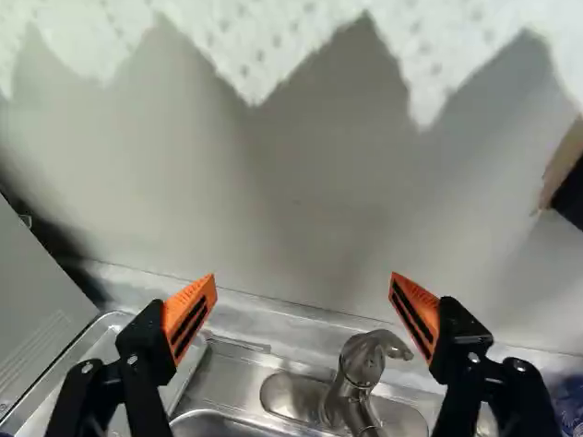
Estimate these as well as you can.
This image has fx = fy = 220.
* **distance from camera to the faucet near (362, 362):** 220 millimetres.
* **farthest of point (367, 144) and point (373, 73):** Point (367, 144).
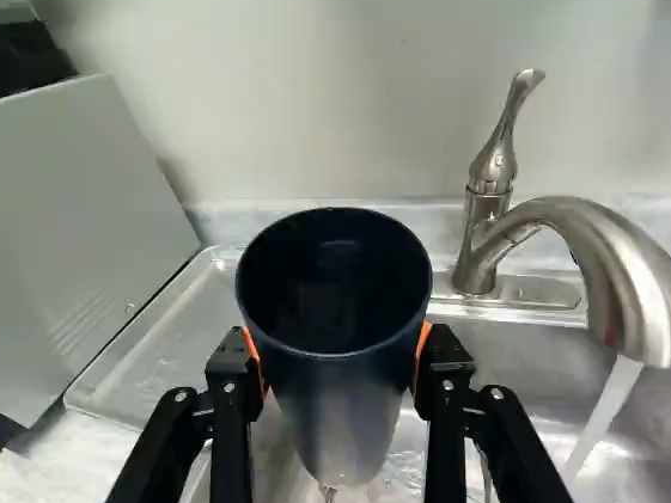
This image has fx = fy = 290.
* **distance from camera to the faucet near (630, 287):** 145 millimetres.
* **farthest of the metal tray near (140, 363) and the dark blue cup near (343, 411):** The metal tray.
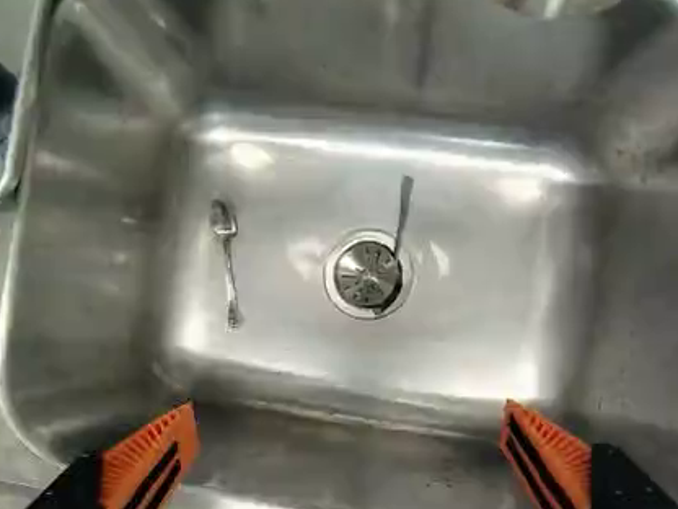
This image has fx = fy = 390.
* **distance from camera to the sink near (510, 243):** 472 millimetres.
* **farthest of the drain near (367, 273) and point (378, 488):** The drain near (367, 273).
